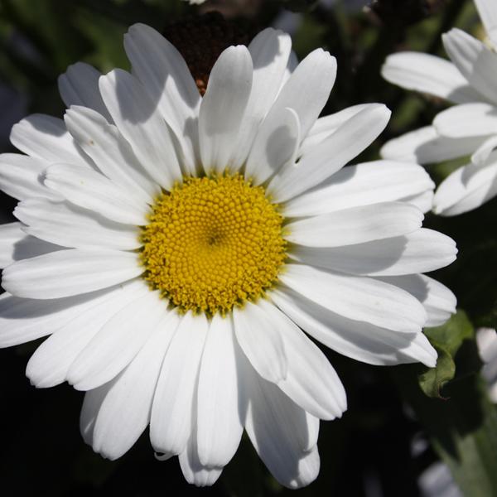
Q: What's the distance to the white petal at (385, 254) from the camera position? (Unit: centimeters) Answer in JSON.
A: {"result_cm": 19.1}
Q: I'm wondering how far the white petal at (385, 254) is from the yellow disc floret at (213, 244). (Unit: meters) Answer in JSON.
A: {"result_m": 0.033}
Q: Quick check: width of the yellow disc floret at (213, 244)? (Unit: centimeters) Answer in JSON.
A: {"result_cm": 2.3}
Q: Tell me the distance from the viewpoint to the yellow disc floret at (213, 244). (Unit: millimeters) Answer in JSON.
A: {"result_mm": 208}
